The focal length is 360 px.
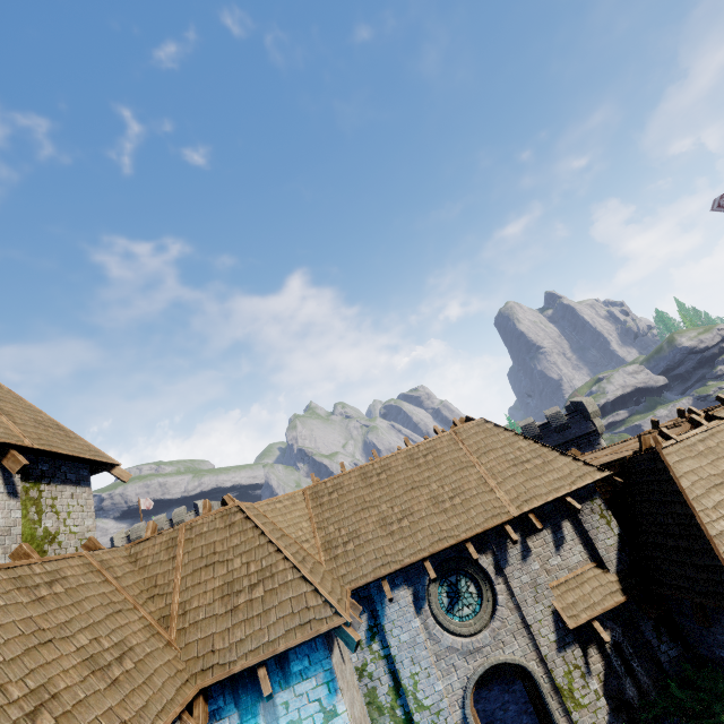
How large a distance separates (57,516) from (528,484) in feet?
44.5

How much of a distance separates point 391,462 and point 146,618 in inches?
321

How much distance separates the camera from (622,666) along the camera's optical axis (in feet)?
32.4

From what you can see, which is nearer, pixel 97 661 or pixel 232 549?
pixel 97 661

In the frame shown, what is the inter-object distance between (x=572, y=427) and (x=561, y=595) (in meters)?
26.2

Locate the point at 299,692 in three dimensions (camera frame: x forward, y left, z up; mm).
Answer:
(7242, 1256, -6620)

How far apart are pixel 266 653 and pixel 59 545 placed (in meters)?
6.45

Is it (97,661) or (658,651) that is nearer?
(97,661)

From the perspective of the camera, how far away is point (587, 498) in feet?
37.5

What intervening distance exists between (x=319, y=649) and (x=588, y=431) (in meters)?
32.5

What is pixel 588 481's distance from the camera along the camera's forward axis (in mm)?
11273

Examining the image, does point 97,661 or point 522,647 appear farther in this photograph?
point 522,647

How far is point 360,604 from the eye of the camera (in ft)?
34.0

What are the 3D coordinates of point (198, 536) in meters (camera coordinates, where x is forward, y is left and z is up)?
(9.41, 4.25, -4.54)

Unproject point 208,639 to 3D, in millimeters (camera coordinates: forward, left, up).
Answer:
(7465, 3161, -5727)

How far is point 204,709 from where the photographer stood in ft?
22.2

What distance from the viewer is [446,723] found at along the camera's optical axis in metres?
9.27

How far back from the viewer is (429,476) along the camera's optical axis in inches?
491

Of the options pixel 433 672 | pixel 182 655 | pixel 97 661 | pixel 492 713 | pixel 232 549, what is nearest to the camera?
pixel 97 661

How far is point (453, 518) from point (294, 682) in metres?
5.91

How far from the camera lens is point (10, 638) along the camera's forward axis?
17.0 feet

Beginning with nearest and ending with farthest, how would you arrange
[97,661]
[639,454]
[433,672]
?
[97,661]
[433,672]
[639,454]

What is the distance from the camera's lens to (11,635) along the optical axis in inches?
205
